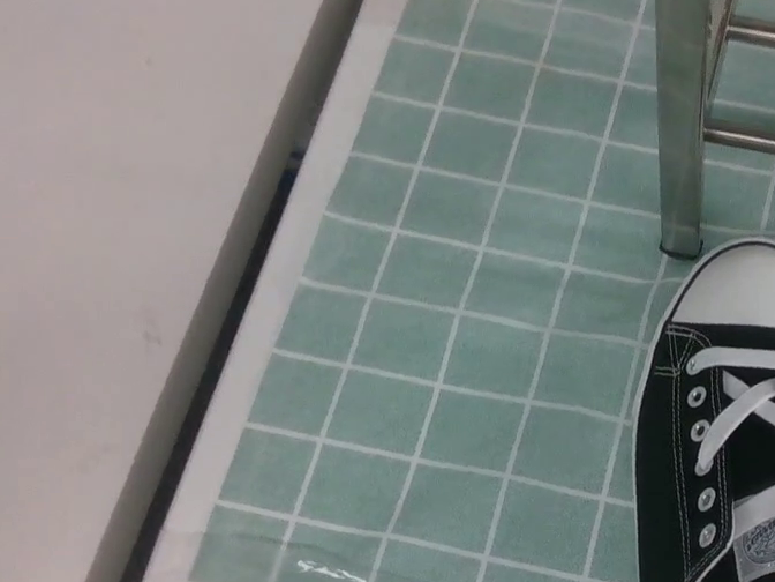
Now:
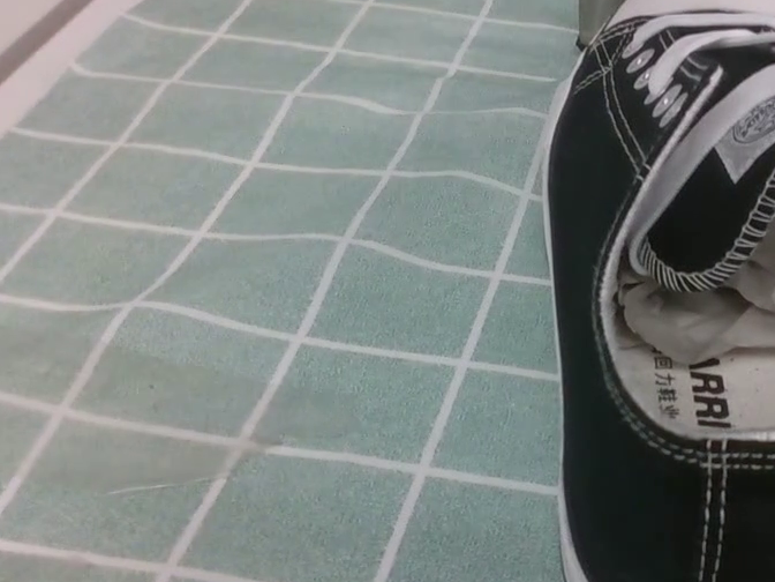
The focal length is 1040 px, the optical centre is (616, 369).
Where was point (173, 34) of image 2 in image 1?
[364, 230]
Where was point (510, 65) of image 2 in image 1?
[611, 267]
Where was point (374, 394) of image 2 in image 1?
out of view
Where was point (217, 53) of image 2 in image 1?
[398, 256]
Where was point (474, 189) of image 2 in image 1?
[588, 416]
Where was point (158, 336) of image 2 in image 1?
[403, 556]
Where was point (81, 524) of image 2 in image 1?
out of view
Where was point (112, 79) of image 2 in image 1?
[330, 289]
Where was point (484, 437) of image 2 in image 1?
out of view
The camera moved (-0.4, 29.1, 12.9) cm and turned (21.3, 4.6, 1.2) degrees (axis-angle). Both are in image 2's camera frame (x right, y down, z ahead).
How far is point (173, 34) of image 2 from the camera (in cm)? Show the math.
Same point in image 1: (364, 230)
Lens distortion: small
With the camera's turn undone = (364, 230) rotated by (-21.3, -4.6, -1.2) degrees = (267, 630)
Shift in y = 630 - 34 = 596 px
Pixels from centre = 630 - 369 = 261 px
Depth = (focal length × move down - pixels from centre × move ahead) / shift = (1040 × 29.1 - 261 × 12.9) / 596 = (30264 - 3366.9) / 596 = 26897.1 / 596 = 45.1 cm
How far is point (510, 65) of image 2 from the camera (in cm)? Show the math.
Same point in image 1: (611, 267)
Lens distortion: small
With the camera's turn undone = (611, 267) rotated by (-21.3, -4.6, -1.2) degrees = (527, 663)
Shift in y = 663 - 65 = 598 px
Pixels from centre = 663 - 369 = 294 px
Depth = (focal length × move down - pixels from centre × move ahead) / shift = (1040 × 29.1 - 294 × 12.9) / 598 = (30264 - 3792.6) / 598 = 26471.4 / 598 = 44.3 cm
